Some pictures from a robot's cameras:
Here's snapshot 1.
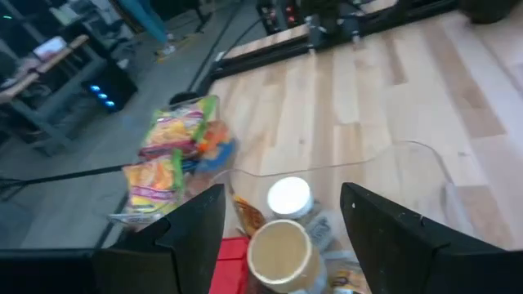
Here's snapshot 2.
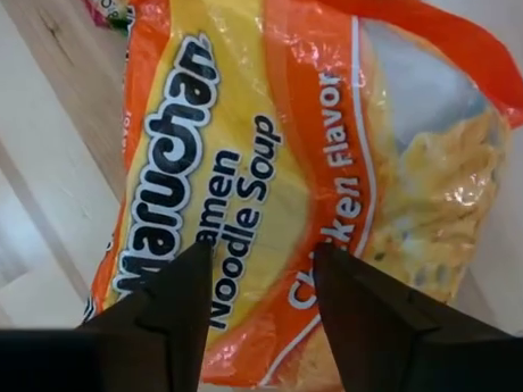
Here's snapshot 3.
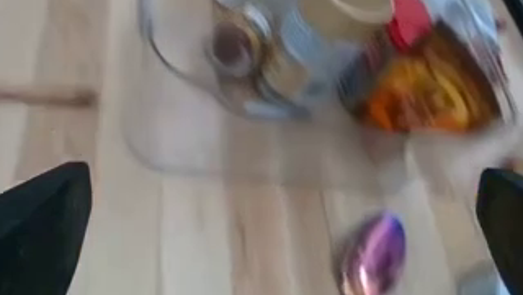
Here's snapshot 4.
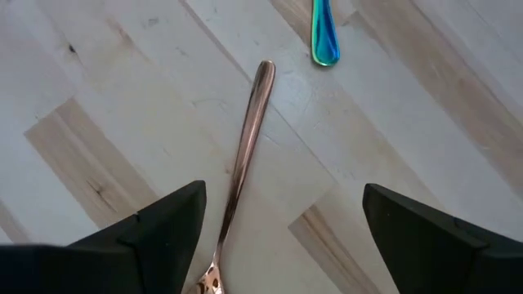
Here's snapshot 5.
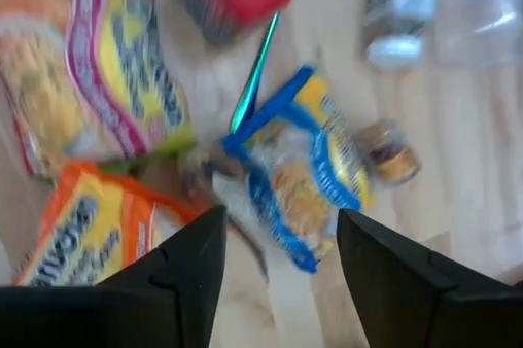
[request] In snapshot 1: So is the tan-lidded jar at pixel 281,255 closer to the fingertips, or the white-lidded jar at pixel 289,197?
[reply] the tan-lidded jar
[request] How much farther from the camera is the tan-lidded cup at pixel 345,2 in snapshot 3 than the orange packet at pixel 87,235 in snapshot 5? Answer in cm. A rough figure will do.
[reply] 14cm
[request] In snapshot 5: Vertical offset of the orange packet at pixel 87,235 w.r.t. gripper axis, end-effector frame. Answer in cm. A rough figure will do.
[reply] 6cm down
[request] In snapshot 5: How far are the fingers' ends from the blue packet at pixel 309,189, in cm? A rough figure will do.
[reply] about 15cm
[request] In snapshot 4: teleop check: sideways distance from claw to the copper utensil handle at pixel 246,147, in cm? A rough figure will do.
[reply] 2cm to the left
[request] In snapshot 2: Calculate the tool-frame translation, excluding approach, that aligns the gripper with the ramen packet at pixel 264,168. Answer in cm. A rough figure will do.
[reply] 0cm to the left, 3cm up
